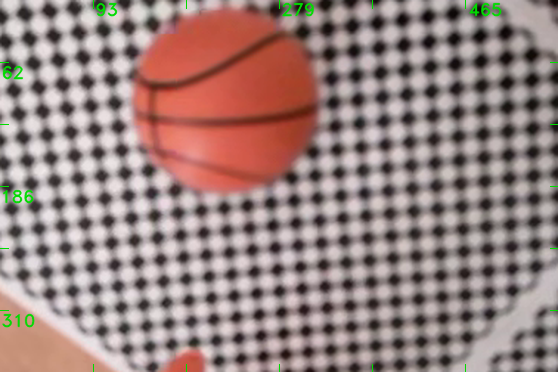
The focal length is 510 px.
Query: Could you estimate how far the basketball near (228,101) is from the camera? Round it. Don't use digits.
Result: Fourteen centimetres
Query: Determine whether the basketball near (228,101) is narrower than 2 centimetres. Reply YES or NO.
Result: NO
